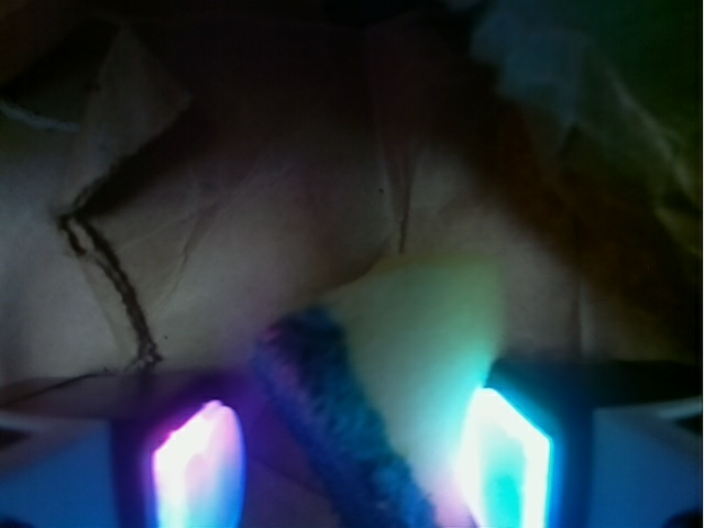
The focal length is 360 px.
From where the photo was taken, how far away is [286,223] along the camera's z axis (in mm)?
68

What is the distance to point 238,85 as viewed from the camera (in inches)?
2.58

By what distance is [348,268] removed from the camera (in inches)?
2.77

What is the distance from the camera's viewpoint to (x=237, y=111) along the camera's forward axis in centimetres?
6.6

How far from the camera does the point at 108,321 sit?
6.1 cm

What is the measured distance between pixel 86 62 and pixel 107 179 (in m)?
0.022

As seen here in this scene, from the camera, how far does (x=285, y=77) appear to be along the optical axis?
0.067m

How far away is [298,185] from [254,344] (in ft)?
0.100

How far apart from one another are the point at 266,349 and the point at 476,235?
0.157 ft

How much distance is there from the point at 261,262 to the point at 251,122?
0.085 feet

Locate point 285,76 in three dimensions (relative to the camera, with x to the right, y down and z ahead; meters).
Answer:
(-0.009, -0.036, 0.067)

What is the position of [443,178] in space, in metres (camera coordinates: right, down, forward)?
(0.022, -0.018, 0.074)

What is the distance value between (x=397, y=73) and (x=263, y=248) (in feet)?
0.146

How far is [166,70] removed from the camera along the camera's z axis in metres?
0.063

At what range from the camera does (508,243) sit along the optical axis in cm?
7.5

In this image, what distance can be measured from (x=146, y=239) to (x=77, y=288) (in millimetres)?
15

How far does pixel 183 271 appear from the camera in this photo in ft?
0.209

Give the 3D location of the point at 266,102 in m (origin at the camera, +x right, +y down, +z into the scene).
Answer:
(-0.013, -0.031, 0.067)
